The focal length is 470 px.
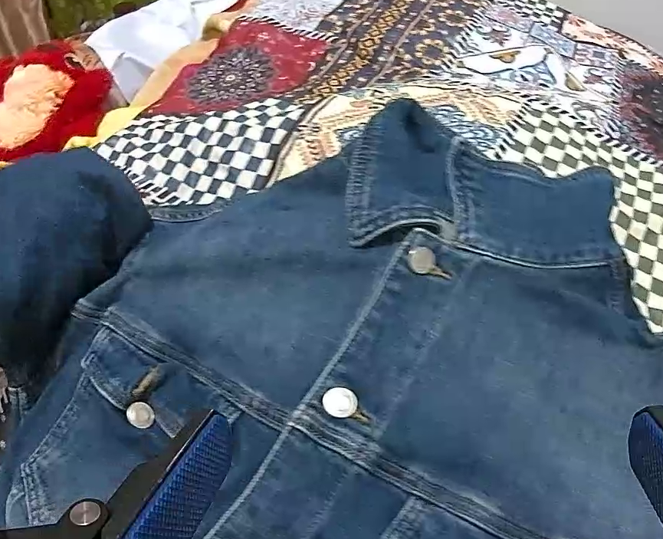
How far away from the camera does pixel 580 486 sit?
20.8 centimetres

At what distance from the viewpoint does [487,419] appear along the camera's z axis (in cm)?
23.7

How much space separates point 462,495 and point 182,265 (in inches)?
9.31

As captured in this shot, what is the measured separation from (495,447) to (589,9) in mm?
1396

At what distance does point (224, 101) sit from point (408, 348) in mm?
407

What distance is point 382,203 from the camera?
29.6 cm

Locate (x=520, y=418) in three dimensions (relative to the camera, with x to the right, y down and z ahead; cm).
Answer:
(10.1, 8.3, 23.5)

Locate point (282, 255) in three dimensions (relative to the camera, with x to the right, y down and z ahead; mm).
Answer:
(-33, -9, 310)

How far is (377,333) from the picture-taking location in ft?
0.88

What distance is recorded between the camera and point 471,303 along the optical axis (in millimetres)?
274

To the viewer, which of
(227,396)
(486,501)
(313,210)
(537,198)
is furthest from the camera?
(313,210)

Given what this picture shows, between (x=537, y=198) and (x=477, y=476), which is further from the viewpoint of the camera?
(x=537, y=198)

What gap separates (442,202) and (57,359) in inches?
11.93

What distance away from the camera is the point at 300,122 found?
0.41 metres

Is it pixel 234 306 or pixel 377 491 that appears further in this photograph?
pixel 234 306

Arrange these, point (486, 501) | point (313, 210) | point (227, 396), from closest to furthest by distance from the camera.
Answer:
1. point (486, 501)
2. point (227, 396)
3. point (313, 210)

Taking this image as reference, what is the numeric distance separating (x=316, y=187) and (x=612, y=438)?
255 millimetres

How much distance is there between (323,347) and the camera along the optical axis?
268 millimetres

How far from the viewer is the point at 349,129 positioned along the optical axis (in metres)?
0.39

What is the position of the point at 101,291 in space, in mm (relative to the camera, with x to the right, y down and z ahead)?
(-178, 16, 331)

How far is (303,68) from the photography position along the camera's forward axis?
551mm

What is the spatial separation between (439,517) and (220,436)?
0.15 m

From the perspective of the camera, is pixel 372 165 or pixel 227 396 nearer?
pixel 227 396
